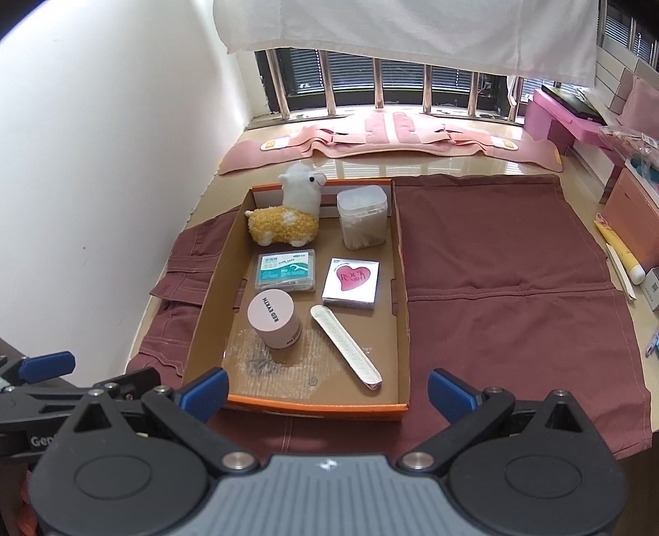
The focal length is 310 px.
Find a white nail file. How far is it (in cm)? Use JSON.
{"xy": [360, 363], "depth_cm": 33.3}
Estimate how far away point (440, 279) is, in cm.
39.9
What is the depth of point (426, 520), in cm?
3.9
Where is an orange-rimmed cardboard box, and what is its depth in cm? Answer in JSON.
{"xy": [307, 378], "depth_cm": 34.5}
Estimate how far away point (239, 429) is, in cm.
31.8
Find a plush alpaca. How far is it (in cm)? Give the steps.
Location: (291, 224)
Edges: (260, 245), (325, 176)
Size in pixels = sqrt((325 - 260)**2 + (245 - 176)**2) = 95 px
True size ~ 13.6 cm
Distance from the camera = focal length * true size / size in pixels = 310 * 13.6 / 95 = 44.4 cm
